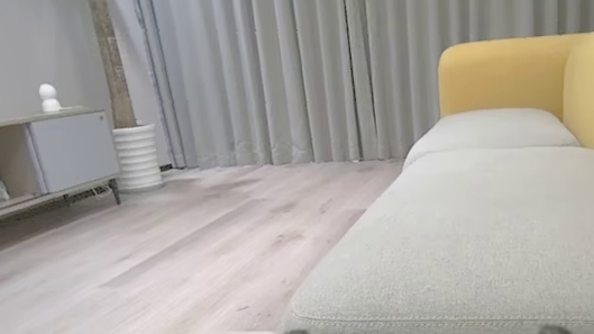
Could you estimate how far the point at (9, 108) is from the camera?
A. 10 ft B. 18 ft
A
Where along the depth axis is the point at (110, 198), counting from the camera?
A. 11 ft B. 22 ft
A
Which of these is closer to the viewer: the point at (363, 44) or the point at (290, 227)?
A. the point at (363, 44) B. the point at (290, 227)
B
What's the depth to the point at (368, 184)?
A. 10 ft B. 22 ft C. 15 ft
A
